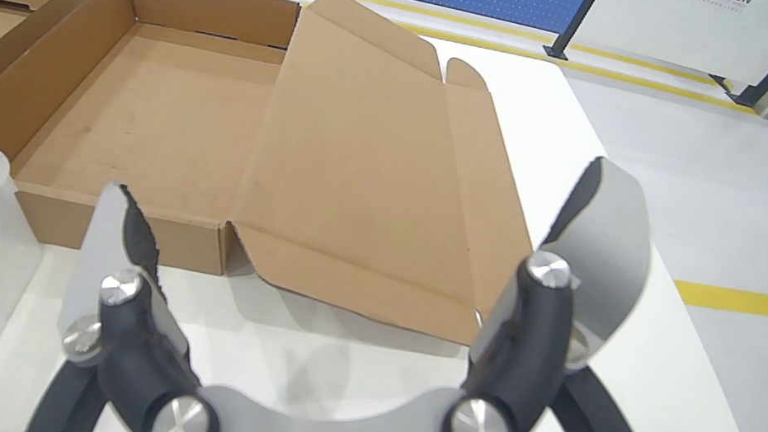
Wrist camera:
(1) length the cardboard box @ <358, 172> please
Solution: Roughly 48.1 centimeters.
